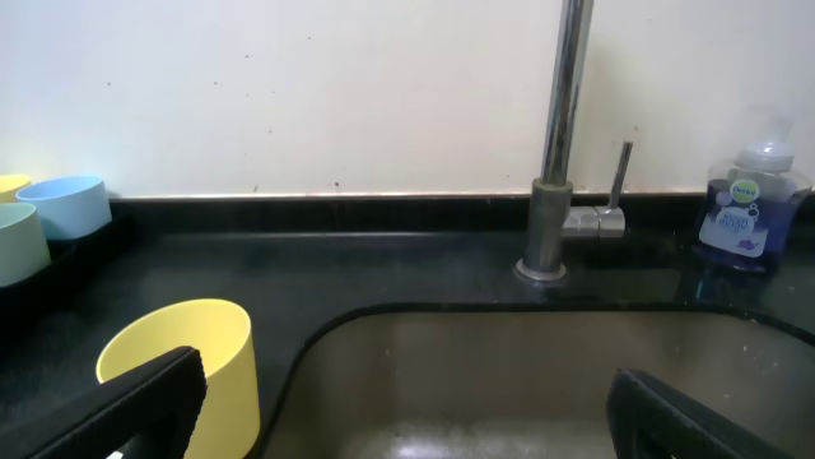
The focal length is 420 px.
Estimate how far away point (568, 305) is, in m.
0.400
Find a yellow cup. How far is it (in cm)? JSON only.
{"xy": [205, 324], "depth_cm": 26.6}
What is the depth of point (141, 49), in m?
0.482
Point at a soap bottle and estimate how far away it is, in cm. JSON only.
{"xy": [757, 189], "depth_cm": 43.8}
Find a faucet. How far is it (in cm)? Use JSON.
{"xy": [558, 221], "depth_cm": 41.4}
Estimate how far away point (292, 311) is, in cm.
40.1
